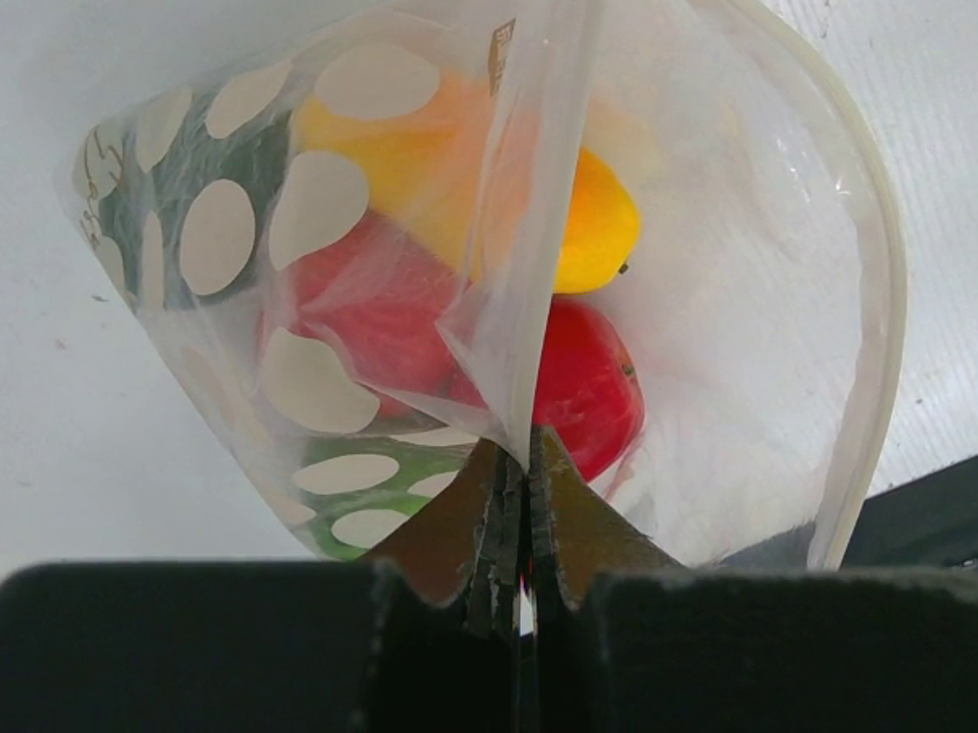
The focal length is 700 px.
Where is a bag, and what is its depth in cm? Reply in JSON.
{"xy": [318, 202], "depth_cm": 23.7}
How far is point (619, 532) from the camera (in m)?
0.088
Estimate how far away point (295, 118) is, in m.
0.247
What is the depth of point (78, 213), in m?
0.302
